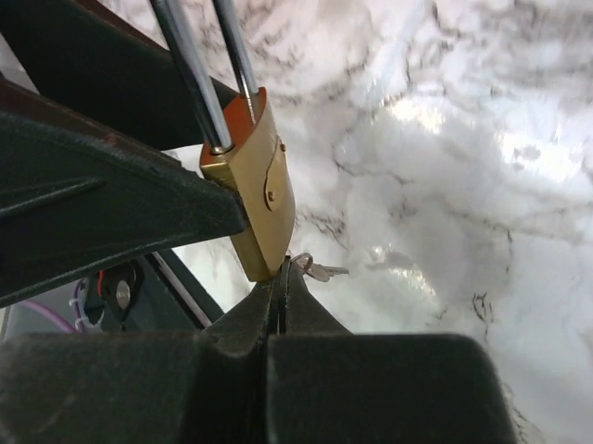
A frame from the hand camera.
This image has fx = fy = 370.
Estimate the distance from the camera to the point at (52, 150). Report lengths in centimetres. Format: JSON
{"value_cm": 8.2}
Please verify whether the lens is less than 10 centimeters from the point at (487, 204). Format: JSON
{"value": false}
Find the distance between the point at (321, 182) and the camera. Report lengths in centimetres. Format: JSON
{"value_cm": 23.4}
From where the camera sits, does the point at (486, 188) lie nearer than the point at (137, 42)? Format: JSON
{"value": false}
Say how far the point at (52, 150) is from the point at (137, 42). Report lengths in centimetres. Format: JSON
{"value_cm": 6.4}
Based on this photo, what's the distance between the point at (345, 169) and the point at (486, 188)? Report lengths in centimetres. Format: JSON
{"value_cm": 8.2}
